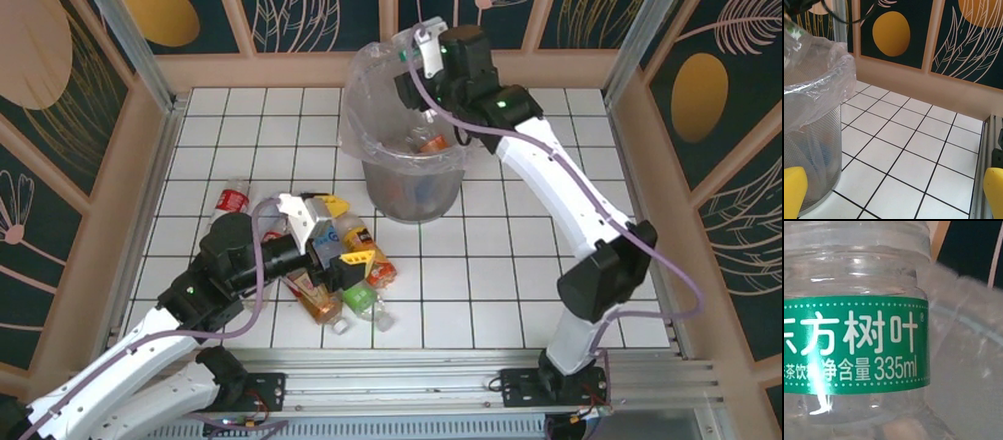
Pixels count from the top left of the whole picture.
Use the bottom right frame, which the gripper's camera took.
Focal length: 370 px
Q1. If you measured straight from the green-labelled bottle at <844, 352> to the surface at <794, 301> with a ruler, what would you get? (Unit: cm)
A1. 1.6 cm.

Q2. Can you tell how far the green-labelled bottle at <844, 352> is from the camera? (Unit: cm)
A2. 7.8 cm.

Q3. Need depth of the surface at <817, 407> from the camera. (Unit: cm)
A3. 7.8 cm.

Q4. I want to know how far the surface at <808, 222> is from the camera. (Unit: cm)
A4. 8.3 cm.

Q5. Tell me the distance from the viewpoint to the surface at <988, 262>. (Unit: cm)
A5. 42.3 cm.

Q6. In this picture, how far from the camera is the surface at <892, 421>? (Unit: cm)
A6. 8.2 cm.

Q7. Tell me how far into the scene the surface at <791, 351> sits, measured from the camera. (Unit: cm)
A7. 7.9 cm.

